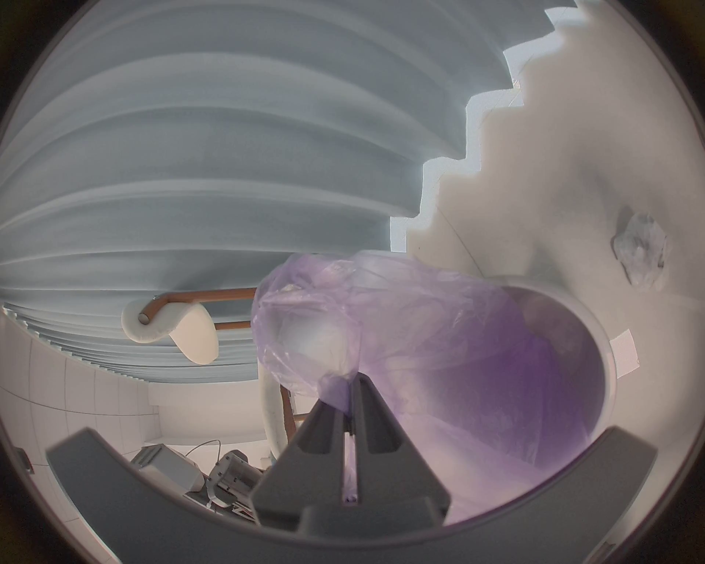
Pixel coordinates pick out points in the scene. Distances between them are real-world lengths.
Question: Distance of point 235,393 relative to point 475,177?
Answer: about 3.797 meters

Question: Distance of point 506,226 relative to point 347,220?
Answer: about 0.403 meters

Question: Distance of point 211,411 relative to point 286,213?
Answer: about 3.684 meters

Question: Verify: point 506,226 has smaller depth from the camera than point 211,411. Write 1 for yes and 0 for no.
Answer: 1

